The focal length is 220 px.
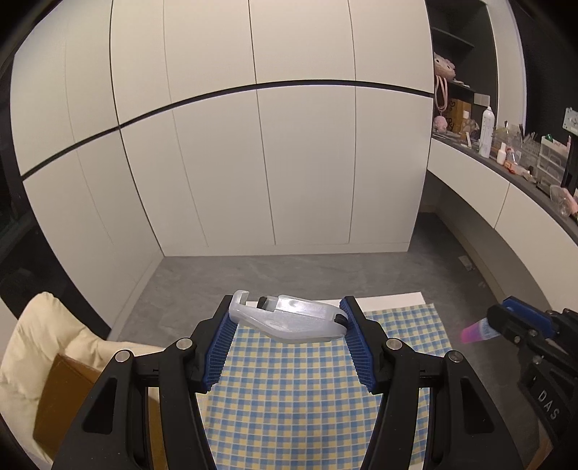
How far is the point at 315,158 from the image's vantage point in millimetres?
1060

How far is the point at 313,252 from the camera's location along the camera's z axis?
4.692ft

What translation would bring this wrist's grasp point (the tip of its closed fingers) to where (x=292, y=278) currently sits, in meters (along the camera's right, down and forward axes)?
(0.024, 0.155, 1.158)

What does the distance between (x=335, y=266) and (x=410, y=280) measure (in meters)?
0.477

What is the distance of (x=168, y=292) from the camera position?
1.243m

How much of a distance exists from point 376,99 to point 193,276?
1463 mm

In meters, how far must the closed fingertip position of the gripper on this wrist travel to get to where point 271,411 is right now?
0.383

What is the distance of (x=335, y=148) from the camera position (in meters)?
1.015

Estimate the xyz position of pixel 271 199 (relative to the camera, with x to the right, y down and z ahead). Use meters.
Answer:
(-0.092, -0.255, 1.214)

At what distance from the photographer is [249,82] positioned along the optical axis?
0.831 meters

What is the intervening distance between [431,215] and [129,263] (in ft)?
7.990

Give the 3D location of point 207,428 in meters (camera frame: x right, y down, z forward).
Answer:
(-0.167, 0.379, 0.323)

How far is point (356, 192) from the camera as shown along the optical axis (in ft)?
3.798

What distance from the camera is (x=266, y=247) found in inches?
55.97

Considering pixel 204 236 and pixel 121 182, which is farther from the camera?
pixel 204 236

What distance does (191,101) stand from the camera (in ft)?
2.894

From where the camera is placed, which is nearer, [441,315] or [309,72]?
[309,72]

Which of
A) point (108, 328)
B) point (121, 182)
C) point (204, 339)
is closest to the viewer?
point (204, 339)

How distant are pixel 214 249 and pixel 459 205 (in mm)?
1932

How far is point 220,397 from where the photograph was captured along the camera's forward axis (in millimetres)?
386

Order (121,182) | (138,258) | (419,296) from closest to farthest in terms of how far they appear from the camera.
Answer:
(419,296) < (121,182) < (138,258)

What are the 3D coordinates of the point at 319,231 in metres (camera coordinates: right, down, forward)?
(0.189, -0.086, 1.326)

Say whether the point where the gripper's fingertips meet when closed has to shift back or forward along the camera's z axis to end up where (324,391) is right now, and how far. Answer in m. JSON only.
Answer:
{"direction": "forward", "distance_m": 0.261}

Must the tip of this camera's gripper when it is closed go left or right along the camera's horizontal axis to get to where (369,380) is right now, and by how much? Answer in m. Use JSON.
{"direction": "right", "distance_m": 0.028}

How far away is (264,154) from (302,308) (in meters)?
1.091

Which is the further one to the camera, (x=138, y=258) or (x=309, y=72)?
(x=138, y=258)

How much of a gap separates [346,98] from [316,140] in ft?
0.874
